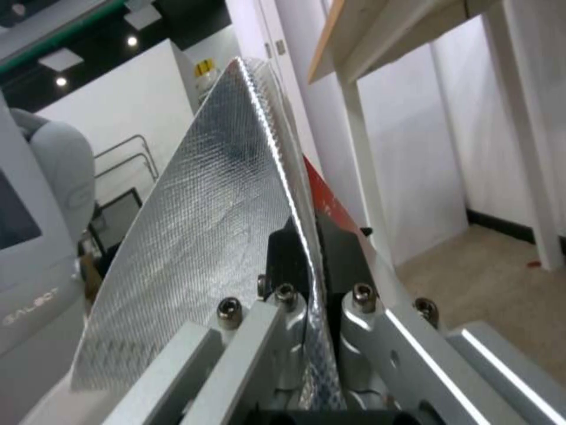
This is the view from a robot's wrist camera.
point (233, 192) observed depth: 6.5 inches
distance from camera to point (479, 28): 39.8 inches
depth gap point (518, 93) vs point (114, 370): 26.9 inches
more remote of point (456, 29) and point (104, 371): point (456, 29)
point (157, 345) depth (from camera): 6.5 inches
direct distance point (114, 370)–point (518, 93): 43.8 inches
